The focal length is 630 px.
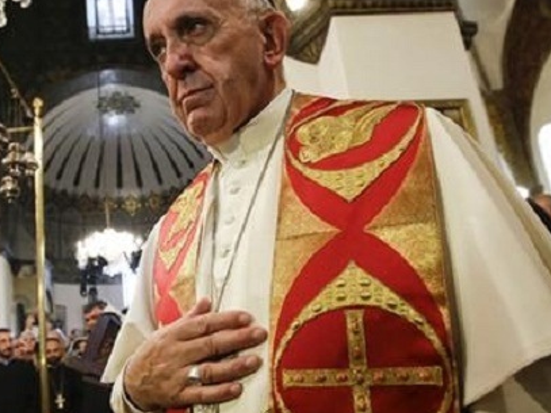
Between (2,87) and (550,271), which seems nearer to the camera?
(550,271)

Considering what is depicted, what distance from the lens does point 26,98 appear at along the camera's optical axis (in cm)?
1375

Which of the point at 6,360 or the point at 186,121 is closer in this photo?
the point at 186,121

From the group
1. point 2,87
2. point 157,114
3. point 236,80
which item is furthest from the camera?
point 157,114

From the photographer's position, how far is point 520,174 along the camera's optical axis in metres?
13.0

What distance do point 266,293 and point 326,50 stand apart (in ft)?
17.7

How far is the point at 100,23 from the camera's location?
15.4m

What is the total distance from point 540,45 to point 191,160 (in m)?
10.8

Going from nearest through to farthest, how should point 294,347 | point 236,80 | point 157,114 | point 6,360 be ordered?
point 294,347
point 236,80
point 6,360
point 157,114

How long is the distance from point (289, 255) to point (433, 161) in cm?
34

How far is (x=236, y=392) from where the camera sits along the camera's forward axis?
1163 millimetres

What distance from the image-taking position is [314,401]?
1124 mm

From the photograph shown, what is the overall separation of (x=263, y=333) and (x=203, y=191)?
1.74 ft

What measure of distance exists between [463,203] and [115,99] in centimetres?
1736

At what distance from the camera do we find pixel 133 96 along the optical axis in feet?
58.2

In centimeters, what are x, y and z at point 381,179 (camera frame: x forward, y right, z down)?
(127, 21, -5)

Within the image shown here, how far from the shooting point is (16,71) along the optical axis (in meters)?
13.8

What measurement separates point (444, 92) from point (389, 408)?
5203mm

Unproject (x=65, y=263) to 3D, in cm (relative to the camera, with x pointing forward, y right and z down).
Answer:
(1917, -653, 177)

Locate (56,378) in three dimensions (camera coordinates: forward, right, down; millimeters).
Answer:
(5835, -2063, 1617)

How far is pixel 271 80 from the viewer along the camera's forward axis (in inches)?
60.9

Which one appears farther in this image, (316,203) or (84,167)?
(84,167)

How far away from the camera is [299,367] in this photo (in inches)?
45.0
